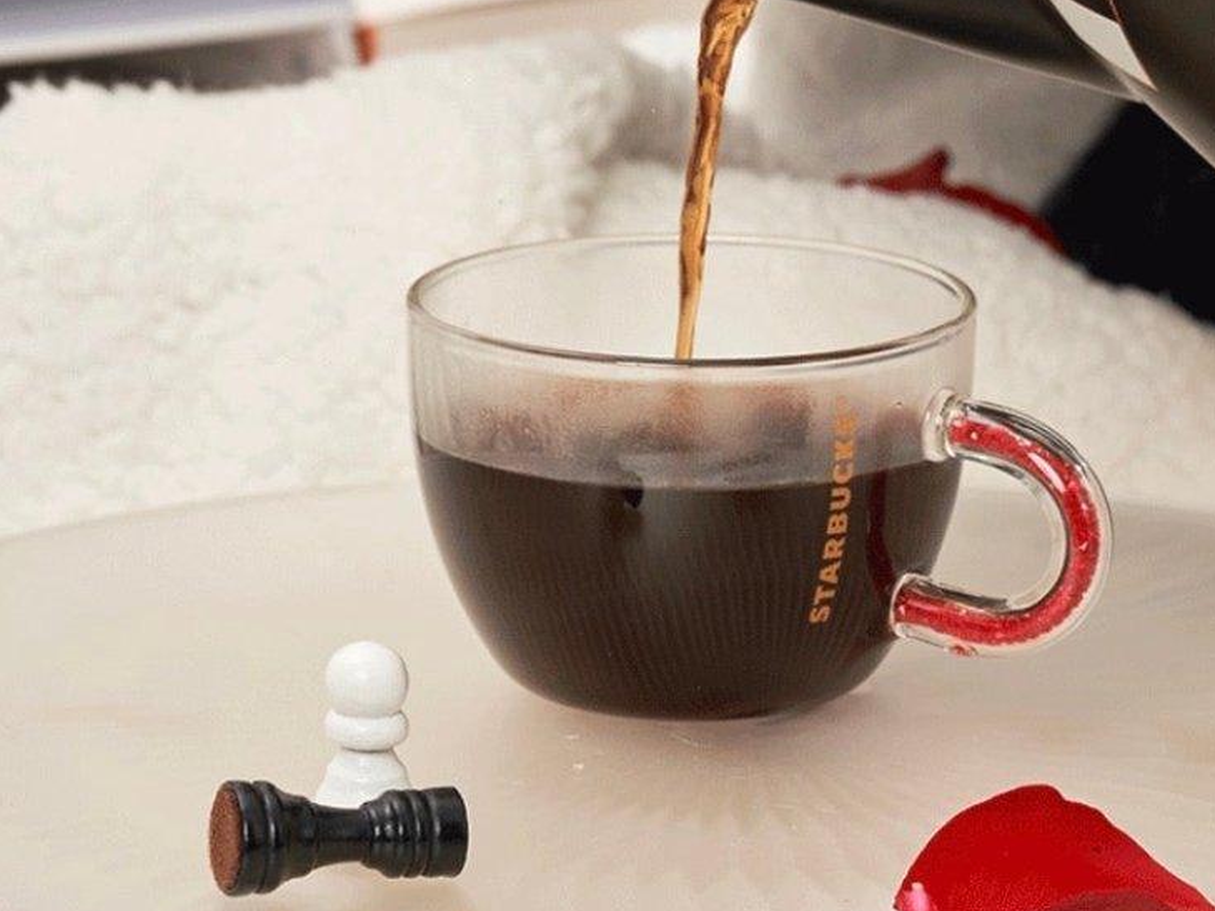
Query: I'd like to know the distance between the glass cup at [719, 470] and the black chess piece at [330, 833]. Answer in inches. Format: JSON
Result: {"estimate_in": 3.8}
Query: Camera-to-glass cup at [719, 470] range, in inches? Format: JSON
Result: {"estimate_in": 26.5}
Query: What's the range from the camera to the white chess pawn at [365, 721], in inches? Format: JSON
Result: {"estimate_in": 25.5}
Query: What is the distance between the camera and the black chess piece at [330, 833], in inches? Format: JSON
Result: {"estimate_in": 24.3}
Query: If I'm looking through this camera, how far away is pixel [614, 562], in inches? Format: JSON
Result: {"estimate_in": 26.7}
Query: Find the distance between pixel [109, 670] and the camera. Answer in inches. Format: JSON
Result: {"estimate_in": 28.3}
